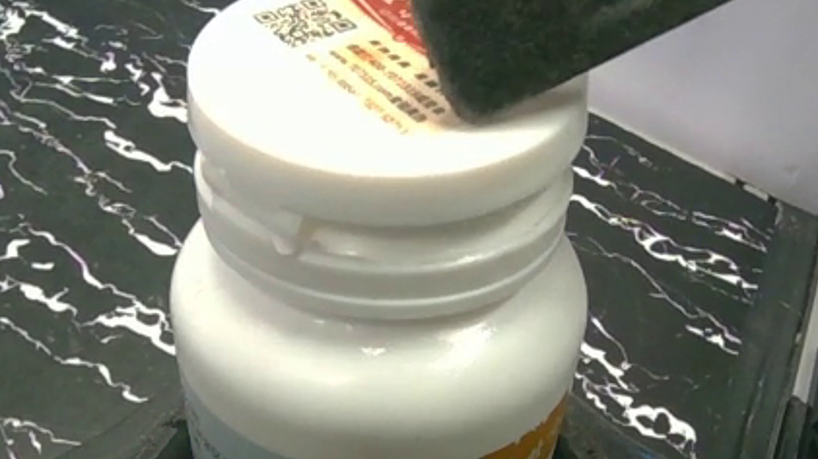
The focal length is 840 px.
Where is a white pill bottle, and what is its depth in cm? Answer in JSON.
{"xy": [377, 290], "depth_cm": 7.7}
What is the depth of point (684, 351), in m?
0.543
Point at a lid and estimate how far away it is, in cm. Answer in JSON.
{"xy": [333, 133], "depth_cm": 7.2}
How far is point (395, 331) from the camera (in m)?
0.082
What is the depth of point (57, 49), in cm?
59.6
